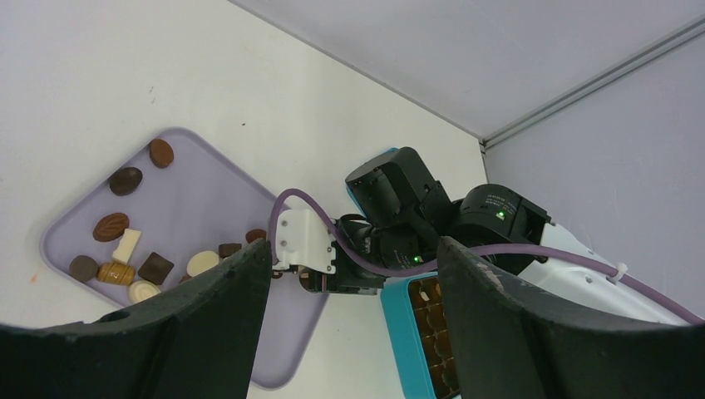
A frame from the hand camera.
Q1. Give the 3D distance separating the spot at (76, 36) and the spot at (483, 174).
A1. 85.8 cm.

Q2. If I'm looking through this camera, how far away is the spot at (143, 322)?
A2. 6.8 cm.

Q3. Which is further into the scene, the spot at (602, 288) or the spot at (675, 157)?
A3. The spot at (675, 157).

Q4. By how much does the camera's distance to the spot at (381, 66) exceed its distance to the spot at (447, 268)?
A4. 66.8 cm.

Q5. Along the viewing direction, how far away is the spot at (76, 36)?
A5. 43.4 cm.

Q6. what depth is the spot at (483, 174) at
A6. 94.8 cm.

Q7. need distance the spot at (675, 157) to the spot at (602, 288)
A7. 64.5 cm.

Q8. Distance between the spot at (143, 322) and the spot at (381, 66) please
A8. 80.4 cm.

